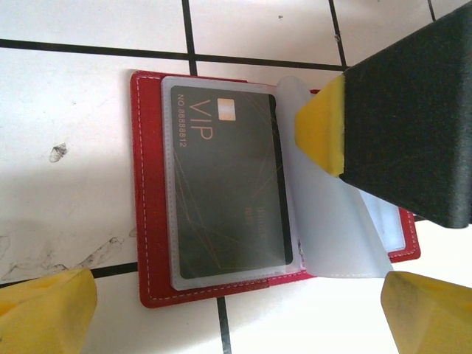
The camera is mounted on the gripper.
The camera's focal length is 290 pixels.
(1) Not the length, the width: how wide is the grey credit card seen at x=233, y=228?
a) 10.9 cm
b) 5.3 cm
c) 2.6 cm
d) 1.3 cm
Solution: b
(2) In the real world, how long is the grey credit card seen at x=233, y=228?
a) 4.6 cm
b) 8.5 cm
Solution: b
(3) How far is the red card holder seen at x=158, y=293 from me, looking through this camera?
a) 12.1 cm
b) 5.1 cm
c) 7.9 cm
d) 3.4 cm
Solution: a
